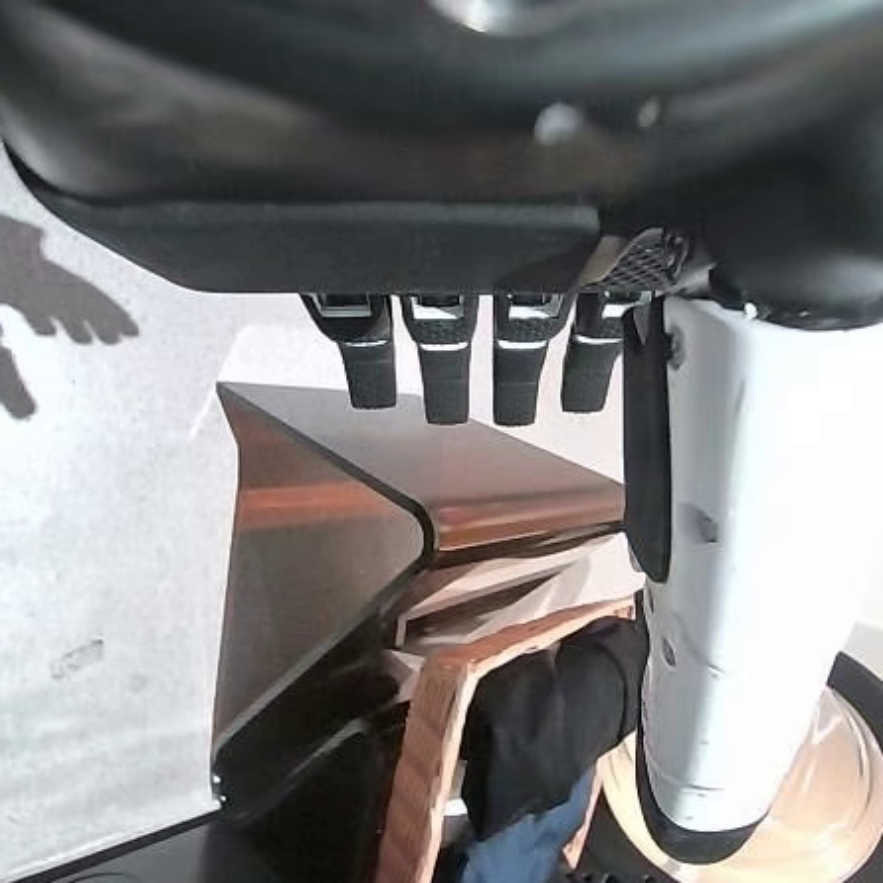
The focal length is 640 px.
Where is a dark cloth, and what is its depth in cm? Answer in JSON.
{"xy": [547, 713], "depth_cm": 41.3}
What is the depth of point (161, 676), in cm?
65.4
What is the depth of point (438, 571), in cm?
44.9
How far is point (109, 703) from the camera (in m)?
0.621
